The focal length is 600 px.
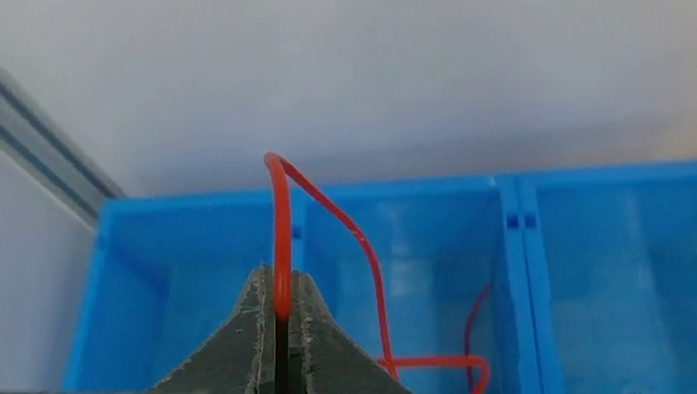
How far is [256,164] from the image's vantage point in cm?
49.1

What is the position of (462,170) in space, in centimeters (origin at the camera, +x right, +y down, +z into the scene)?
(9.4, -2.2, 51.3)

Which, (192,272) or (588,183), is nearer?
(588,183)

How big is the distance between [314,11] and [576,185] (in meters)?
0.199

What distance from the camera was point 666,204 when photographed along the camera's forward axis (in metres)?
0.415

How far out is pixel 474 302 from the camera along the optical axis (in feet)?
1.569

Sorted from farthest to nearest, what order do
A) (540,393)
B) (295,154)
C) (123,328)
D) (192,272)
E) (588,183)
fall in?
(192,272) → (295,154) → (123,328) → (588,183) → (540,393)

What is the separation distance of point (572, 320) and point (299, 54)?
28.1cm

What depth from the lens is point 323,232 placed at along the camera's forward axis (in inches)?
17.66

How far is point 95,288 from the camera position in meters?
0.412

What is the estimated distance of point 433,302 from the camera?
0.483 metres

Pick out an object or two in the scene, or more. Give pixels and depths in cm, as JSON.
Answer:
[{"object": "blue plastic bin", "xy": [660, 292], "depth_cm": 46.0}]

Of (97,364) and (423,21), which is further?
(97,364)

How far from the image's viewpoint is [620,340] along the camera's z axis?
1.472ft

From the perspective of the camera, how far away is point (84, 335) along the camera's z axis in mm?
395

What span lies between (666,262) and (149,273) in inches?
16.02

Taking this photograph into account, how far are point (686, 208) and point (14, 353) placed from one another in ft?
1.527

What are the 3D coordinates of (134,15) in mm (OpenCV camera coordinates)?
(-128, -108, 347)
